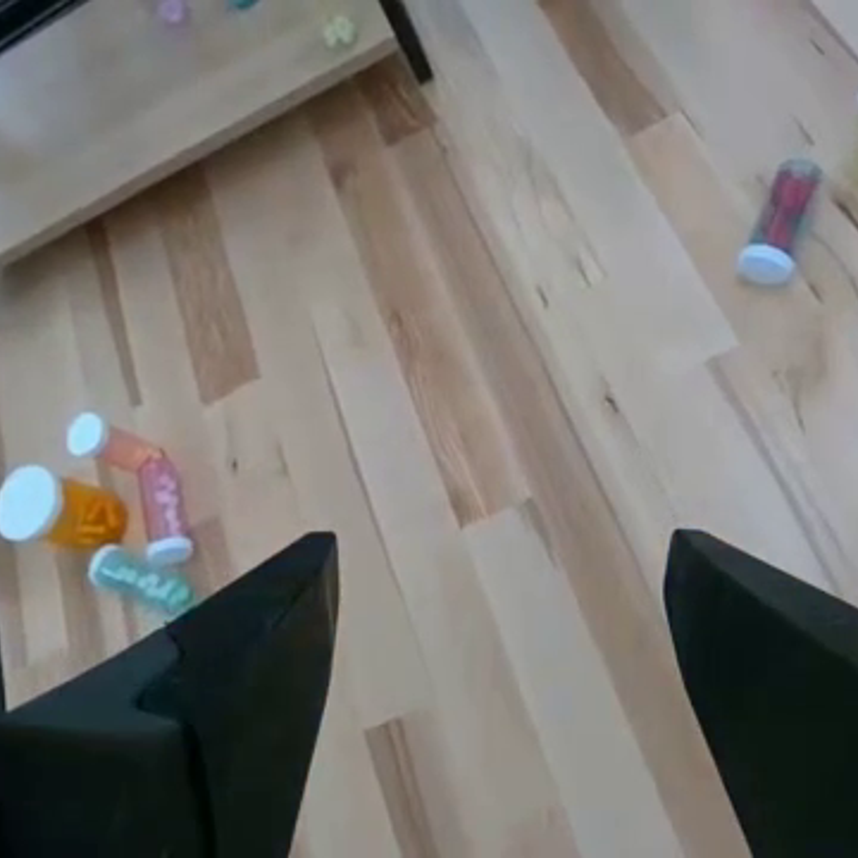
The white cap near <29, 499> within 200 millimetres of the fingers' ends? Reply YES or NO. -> NO.
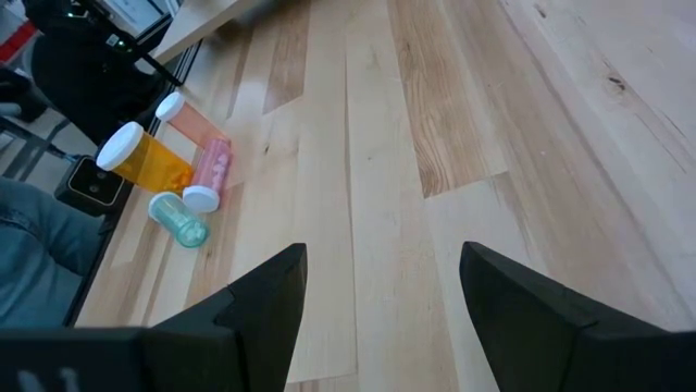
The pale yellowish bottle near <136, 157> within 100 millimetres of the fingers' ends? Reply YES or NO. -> NO.
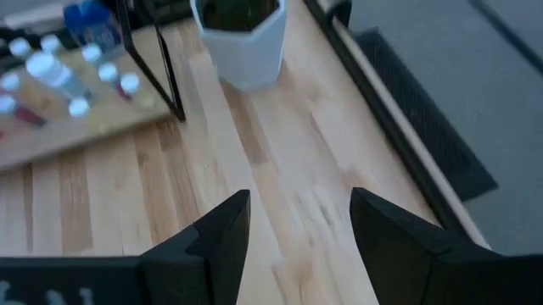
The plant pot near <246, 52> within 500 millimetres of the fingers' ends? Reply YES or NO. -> YES.
